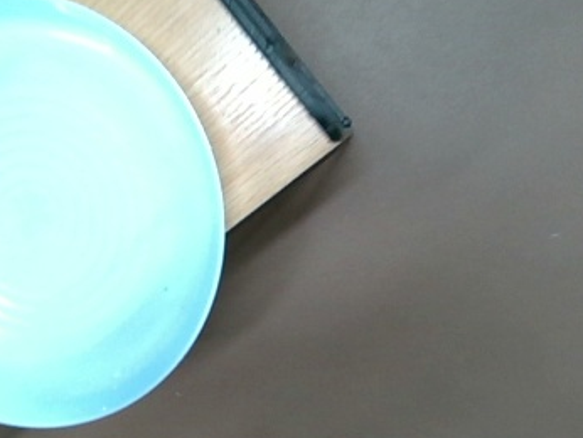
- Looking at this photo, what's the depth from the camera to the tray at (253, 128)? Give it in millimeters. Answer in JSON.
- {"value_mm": 274}
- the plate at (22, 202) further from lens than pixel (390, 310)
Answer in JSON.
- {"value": false}
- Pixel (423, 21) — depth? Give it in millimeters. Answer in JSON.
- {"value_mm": 412}
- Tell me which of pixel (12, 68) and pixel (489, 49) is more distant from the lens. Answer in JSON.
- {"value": "pixel (489, 49)"}
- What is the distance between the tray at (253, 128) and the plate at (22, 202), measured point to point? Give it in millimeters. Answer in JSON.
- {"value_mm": 112}
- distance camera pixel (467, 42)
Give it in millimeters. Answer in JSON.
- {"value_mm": 412}
